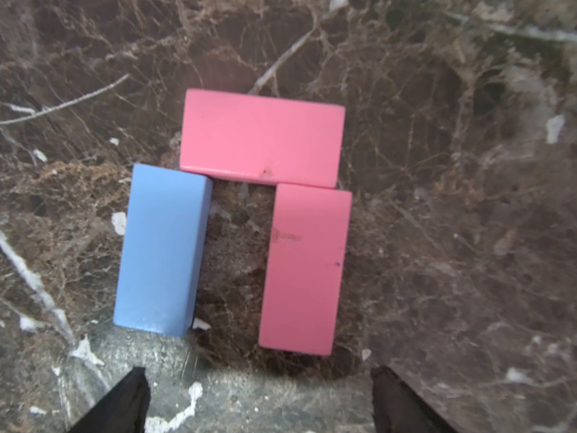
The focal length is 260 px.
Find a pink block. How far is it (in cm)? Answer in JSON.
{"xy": [304, 270], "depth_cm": 10.1}
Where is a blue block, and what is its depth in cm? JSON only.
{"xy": [162, 250], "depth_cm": 10.2}
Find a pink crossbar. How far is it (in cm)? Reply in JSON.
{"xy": [262, 137], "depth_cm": 9.9}
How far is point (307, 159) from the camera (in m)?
0.099
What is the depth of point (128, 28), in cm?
11.3
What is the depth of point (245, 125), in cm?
9.8
